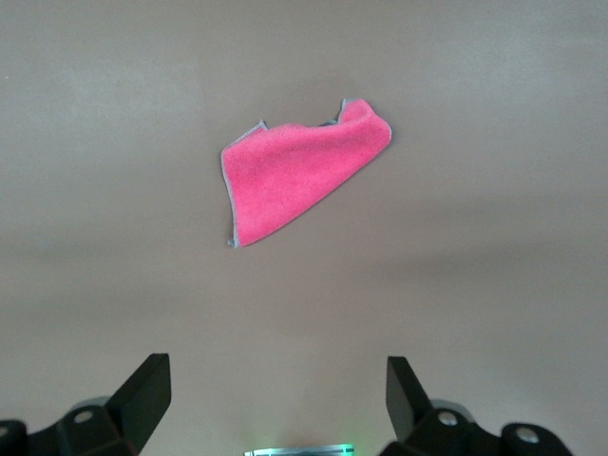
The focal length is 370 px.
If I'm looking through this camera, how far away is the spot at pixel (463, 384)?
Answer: 61.2 cm
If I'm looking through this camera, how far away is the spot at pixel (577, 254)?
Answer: 56.1 cm
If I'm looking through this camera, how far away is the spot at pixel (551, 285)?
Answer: 57.3 cm
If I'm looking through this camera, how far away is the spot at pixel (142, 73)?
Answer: 49.6 cm
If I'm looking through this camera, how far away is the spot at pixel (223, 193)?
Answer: 53.5 cm
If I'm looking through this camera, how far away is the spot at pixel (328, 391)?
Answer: 61.3 cm
